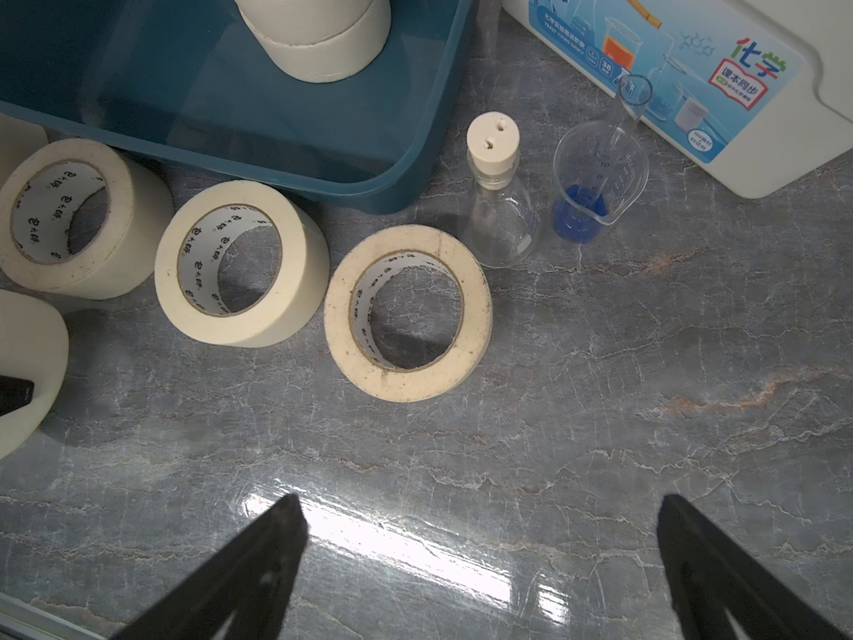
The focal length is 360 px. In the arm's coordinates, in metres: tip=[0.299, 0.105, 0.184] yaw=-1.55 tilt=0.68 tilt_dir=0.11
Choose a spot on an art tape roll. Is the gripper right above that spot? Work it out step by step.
Art tape roll: at (411, 245)
Spot straight below the gripper: (495, 437)
Gap right in the picture ≈ -0.060 m
Gap up in the picture ≈ 0.126 m
Picture right, in the arm's axes = (cos(yaw), sin(yaw)) = (cos(-1.55), sin(-1.55)) = (0.021, -1.000)
Picture up, in the arm's axes = (-sin(yaw), cos(yaw)) = (1.000, 0.021)
Move = gap right · picture right + gap up · picture up = -0.060 · (0.021, -1.000) + 0.126 · (1.000, 0.021) = (0.125, 0.063) m
Target = tip + move = (0.299, 0.105) + (0.125, 0.063) = (0.424, 0.168) m
Distance to move = √(0.125² + 0.063²) = 0.140 m
Lined up (within 0.02 m)? 0.140 ≥ 0.02, so no
